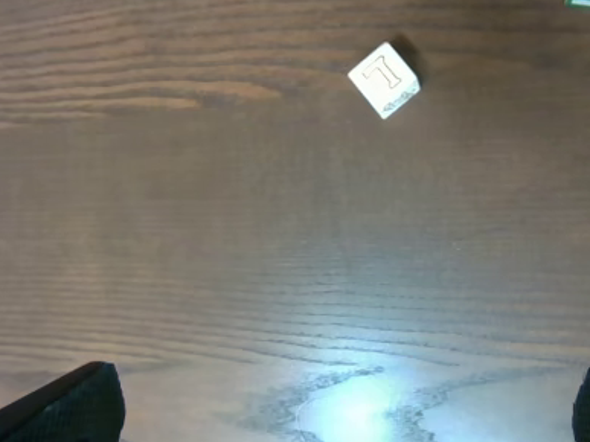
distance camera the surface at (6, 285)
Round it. 16 in
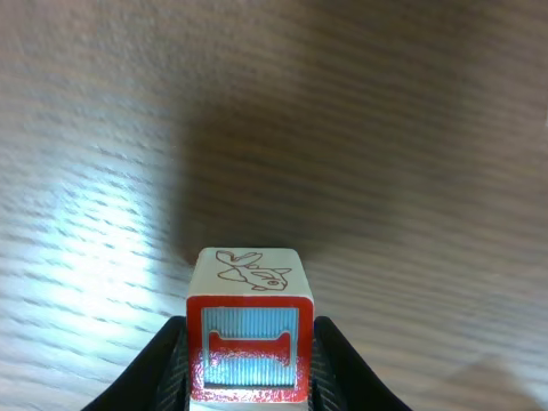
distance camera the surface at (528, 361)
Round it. 6 in
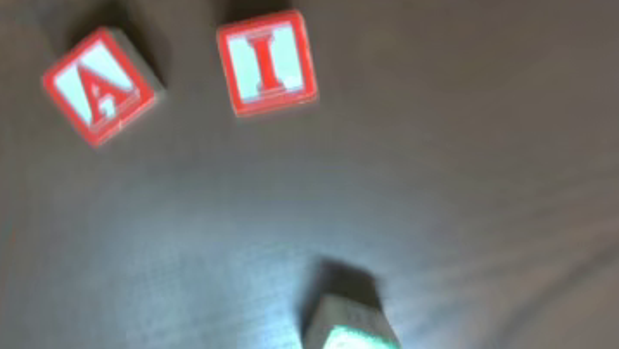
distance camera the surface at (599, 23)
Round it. 9 in
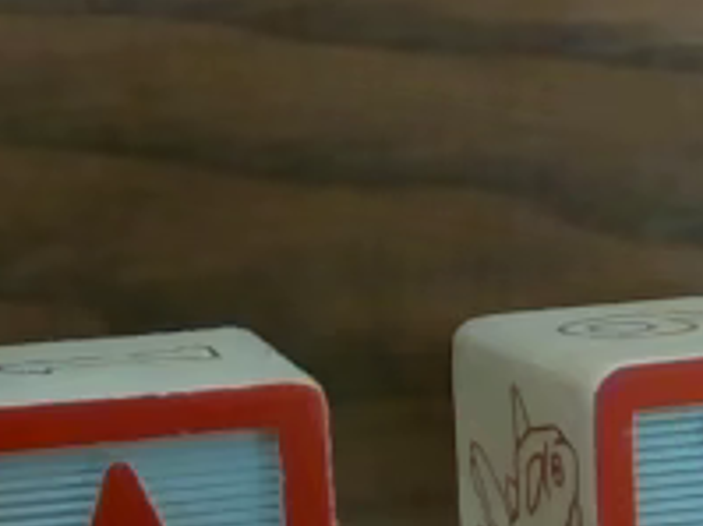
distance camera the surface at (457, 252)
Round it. 5 in
